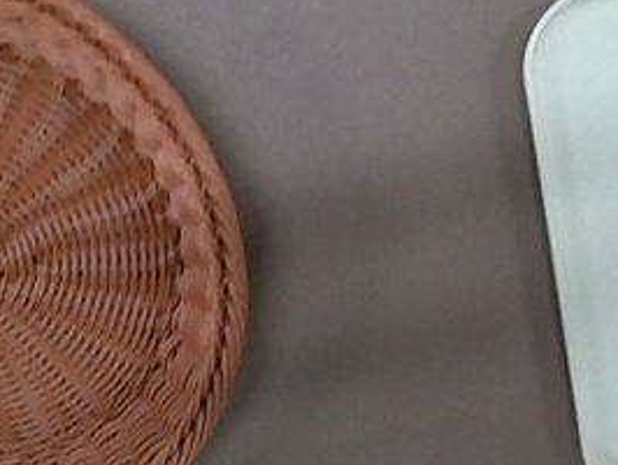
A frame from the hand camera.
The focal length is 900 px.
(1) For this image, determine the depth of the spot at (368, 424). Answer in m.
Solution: 0.487 metres
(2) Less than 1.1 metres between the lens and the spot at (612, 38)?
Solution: yes
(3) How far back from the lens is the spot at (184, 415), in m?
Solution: 0.431 metres
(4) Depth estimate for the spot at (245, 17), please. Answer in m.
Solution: 0.442 metres
